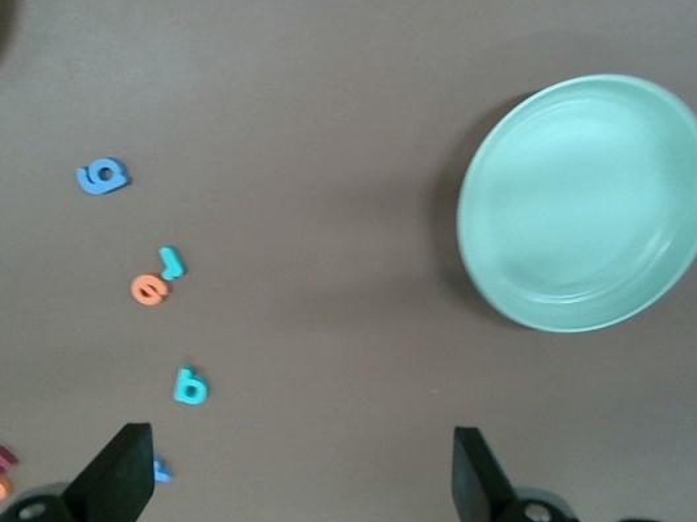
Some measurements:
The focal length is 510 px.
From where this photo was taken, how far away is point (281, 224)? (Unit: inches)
Estimated at 15.9 inches.

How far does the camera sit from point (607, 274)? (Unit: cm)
That's 42.5 centimetres.

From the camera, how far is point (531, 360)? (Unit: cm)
I'd estimate 45.2 centimetres.

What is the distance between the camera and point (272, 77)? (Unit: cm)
37.3 centimetres.

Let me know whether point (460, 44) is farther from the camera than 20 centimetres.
yes

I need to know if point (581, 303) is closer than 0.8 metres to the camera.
yes

